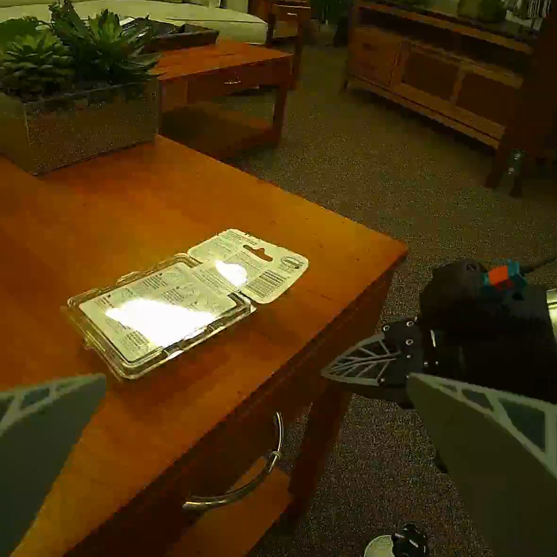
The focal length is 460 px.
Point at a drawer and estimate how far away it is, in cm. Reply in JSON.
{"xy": [372, 51], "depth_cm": 305.5}
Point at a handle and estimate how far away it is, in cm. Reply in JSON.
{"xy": [196, 504], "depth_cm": 31.0}
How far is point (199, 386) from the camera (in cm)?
31.2
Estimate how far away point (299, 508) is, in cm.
76.7
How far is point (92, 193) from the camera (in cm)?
51.3
